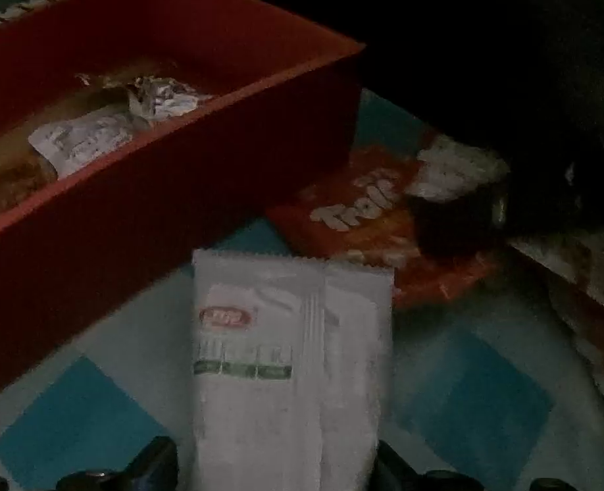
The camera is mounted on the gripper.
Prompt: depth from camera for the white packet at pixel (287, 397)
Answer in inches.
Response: It's about 5.3 inches away.

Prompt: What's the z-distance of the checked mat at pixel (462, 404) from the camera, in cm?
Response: I'd estimate 18.4 centimetres.

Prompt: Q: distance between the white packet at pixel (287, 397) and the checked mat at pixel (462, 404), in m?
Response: 0.087 metres or so.

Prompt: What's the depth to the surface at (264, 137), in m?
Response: Approximately 0.195 metres.

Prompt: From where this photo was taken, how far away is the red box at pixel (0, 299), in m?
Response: About 0.141 metres.

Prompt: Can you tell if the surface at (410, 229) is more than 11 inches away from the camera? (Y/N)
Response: N.

